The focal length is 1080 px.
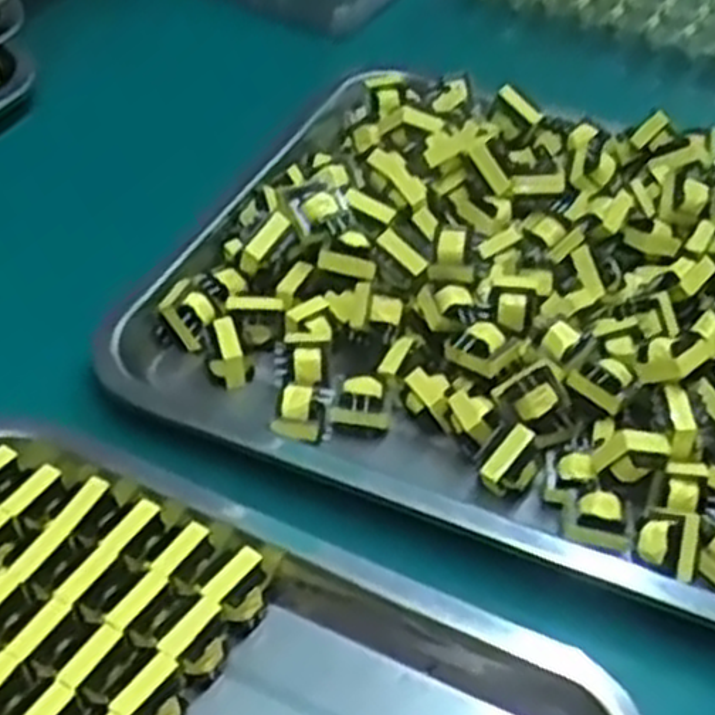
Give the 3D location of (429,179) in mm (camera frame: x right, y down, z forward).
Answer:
(34, -81, 514)

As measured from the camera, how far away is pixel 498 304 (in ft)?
1.474

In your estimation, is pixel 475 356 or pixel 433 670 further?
pixel 475 356

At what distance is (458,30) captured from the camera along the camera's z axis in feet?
2.330

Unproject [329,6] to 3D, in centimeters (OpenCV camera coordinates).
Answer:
(-1.6, -20.9, 68.2)

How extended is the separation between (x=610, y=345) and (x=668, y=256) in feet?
0.238

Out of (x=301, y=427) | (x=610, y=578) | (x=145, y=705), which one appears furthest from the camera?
(x=301, y=427)

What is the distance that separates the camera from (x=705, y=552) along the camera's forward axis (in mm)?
391

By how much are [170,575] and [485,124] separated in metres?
0.294

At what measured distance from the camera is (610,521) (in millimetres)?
395

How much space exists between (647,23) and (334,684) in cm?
47.8

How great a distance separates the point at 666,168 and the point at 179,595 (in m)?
0.311

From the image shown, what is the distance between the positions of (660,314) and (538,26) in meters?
0.307

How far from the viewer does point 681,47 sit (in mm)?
661

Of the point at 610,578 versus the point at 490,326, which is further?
the point at 490,326

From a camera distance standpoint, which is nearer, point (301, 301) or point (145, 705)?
point (145, 705)

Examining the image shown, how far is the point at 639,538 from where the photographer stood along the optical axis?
1.281 feet

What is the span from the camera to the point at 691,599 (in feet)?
1.210

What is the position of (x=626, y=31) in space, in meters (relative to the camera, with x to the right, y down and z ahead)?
(0.161, -0.192, 0.671)

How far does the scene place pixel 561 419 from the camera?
43.4 centimetres

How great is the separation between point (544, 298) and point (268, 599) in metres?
0.176

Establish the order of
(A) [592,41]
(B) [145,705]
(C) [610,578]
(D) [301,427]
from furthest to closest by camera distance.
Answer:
(A) [592,41]
(D) [301,427]
(C) [610,578]
(B) [145,705]

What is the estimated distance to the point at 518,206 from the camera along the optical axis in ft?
1.683
